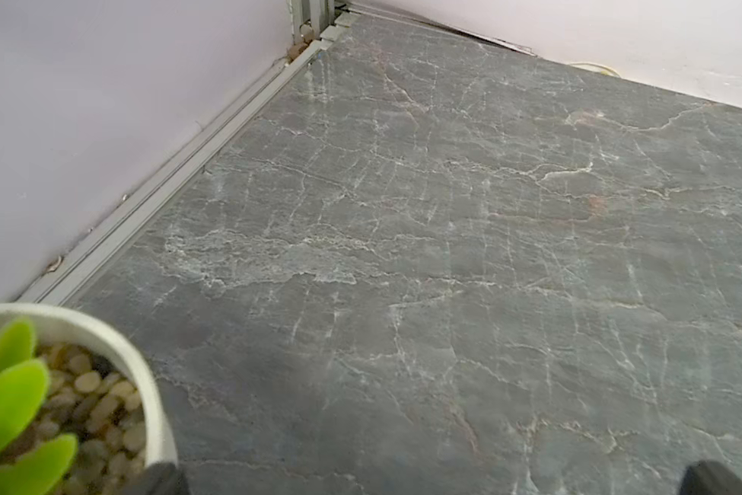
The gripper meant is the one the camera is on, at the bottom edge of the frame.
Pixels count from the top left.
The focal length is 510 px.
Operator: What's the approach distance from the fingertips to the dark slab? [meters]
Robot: about 0.150 metres
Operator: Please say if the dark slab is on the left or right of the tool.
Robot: right
